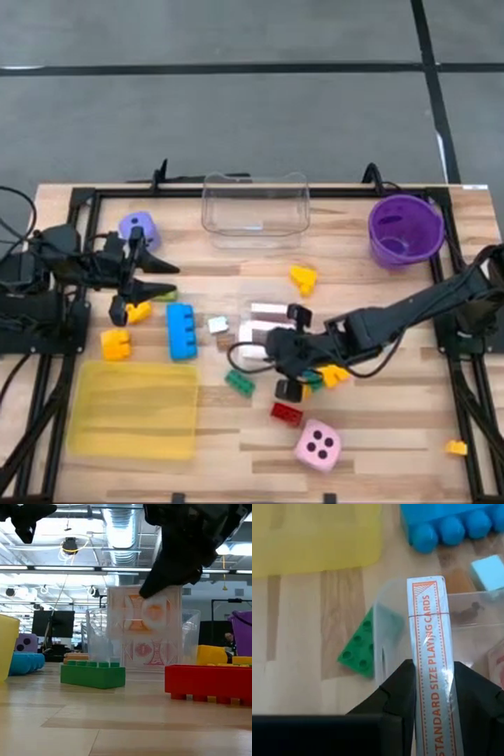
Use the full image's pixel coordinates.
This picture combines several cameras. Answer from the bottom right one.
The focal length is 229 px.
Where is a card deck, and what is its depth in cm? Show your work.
Pixel: (428, 658)
Edges: (415, 668), (453, 664)
Span in pixels = √((453 - 415)² + (668 - 664)²) = 38 px
Actual span ≈ 1.6 cm
Depth = focal length · actual span / span in pixels = 229 · 1.6 / 38 = 9.6 cm
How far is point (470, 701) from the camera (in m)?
0.075
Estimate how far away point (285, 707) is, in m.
0.199
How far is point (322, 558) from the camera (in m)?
0.230
